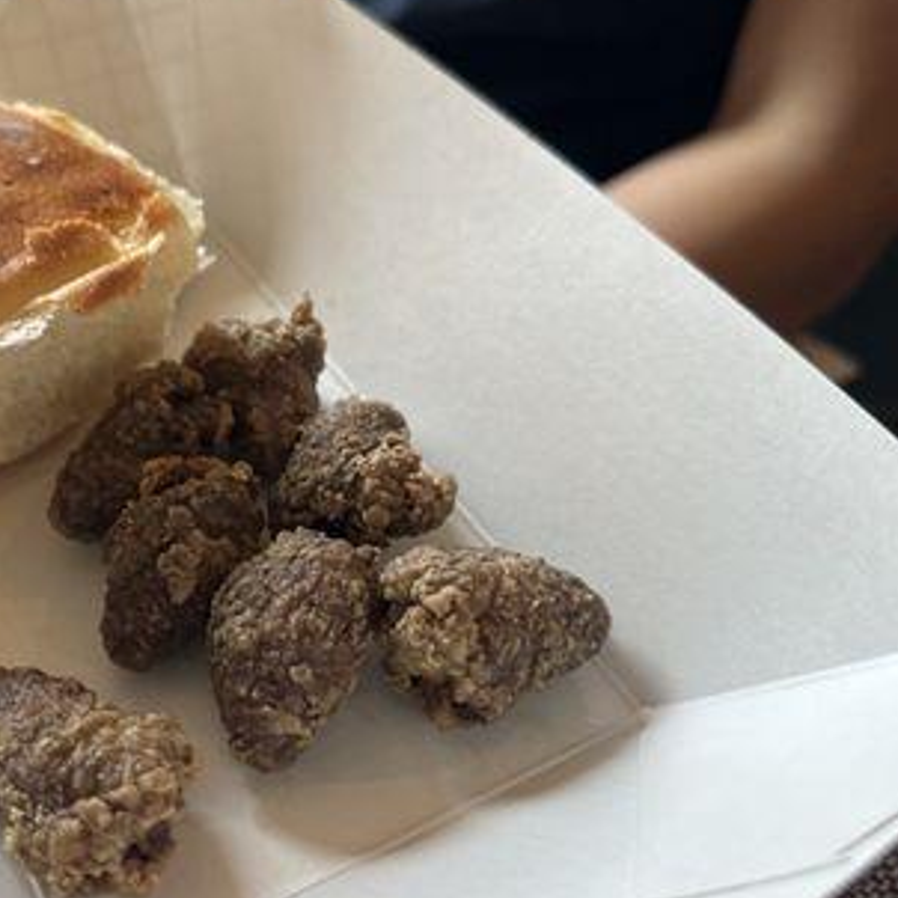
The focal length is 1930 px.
Q1. Between the surface at column 590, row 373 and the surface at column 703, row 179, what's closest to the camera?
A1. The surface at column 590, row 373

Q2. Not the pixel distance, the real one: how far is the surface at column 266, row 278 from the fried nugget at pixel column 289, row 643? Answer in centimeters.
A2. 11.5 cm

Q3. What's the depth of the fried nugget at pixel column 289, row 643 in this frame? Answer in centimeters.
A3. 27.1 cm

Q4. Compare the depth of the surface at column 266, row 278 and the surface at column 831, row 536; which is closer to the camera?
A4. The surface at column 831, row 536

Q5. Could you tell me how far apart the surface at column 703, row 179 and the surface at column 831, row 536 really are? Answer in centimeters.
A5. 12.7 cm

